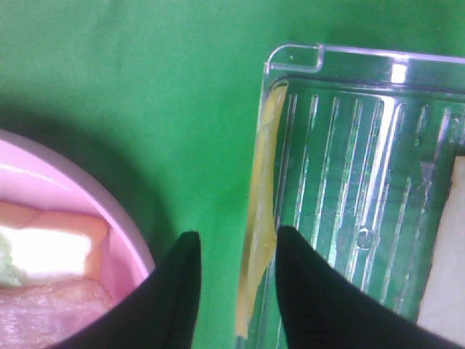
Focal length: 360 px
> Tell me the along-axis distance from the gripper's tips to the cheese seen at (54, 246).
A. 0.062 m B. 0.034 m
A. 0.062 m
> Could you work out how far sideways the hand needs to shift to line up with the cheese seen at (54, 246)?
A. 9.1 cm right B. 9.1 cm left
B. 9.1 cm left
